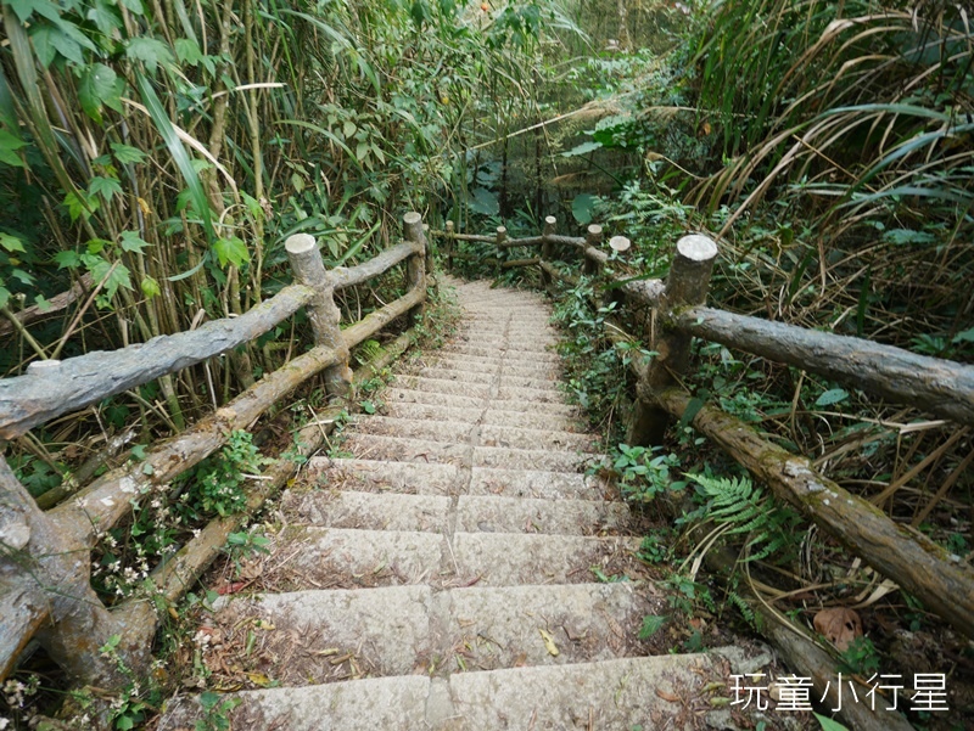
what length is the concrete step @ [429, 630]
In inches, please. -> Maybe 44in.
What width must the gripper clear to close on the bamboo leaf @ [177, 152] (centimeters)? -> It measures about 4cm.
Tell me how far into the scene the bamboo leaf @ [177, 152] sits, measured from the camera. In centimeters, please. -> About 137cm.
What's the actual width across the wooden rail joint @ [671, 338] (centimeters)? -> I'd estimate 15cm.
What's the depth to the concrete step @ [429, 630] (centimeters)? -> The depth is 143cm.
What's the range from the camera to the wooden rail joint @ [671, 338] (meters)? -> Close to 1.95m.
